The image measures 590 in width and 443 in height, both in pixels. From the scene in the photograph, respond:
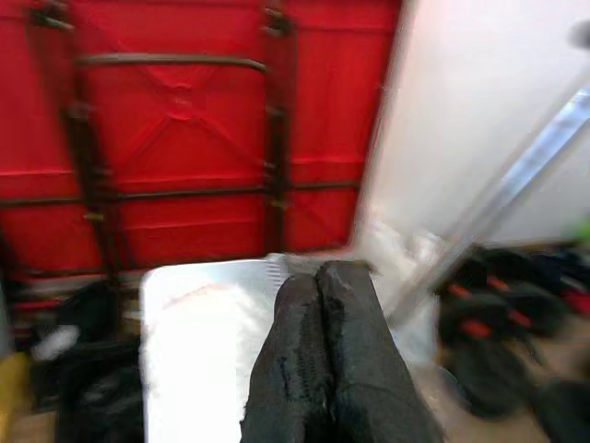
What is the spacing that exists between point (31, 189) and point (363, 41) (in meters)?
0.730

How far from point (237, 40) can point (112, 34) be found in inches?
8.15

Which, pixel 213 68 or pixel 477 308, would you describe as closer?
pixel 213 68

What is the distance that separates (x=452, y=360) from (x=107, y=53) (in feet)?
3.346

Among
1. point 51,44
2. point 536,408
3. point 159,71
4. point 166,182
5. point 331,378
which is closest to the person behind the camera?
point 331,378

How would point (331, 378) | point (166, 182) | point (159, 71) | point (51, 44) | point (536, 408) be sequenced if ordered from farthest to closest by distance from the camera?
point (536, 408) > point (166, 182) > point (159, 71) > point (51, 44) > point (331, 378)

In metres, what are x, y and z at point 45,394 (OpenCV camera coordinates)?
(-0.593, 0.403, 0.862)

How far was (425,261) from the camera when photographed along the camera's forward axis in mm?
947

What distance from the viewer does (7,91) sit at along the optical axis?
0.632 meters

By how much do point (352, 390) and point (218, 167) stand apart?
2.557ft

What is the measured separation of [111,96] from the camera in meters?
0.673

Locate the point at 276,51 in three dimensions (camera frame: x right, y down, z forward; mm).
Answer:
(-45, -310, 681)

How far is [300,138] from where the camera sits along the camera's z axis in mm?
820

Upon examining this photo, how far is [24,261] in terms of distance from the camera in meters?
0.842

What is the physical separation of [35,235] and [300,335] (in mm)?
944

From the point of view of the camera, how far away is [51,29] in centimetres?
56.5

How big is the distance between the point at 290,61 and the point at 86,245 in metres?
0.611

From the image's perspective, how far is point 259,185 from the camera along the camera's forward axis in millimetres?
855

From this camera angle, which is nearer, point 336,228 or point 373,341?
point 373,341

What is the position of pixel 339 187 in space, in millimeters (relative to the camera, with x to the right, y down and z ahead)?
(96, -81, 917)

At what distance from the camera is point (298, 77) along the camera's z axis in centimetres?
74.0

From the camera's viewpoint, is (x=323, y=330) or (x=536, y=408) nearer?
(x=323, y=330)

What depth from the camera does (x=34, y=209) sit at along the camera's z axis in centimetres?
78.0
